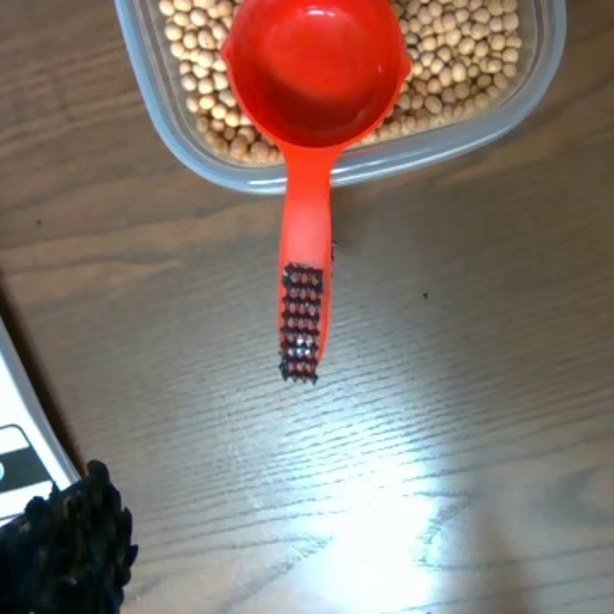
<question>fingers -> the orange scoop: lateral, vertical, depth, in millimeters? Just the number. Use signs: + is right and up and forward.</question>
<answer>[-26, +68, +162]</answer>
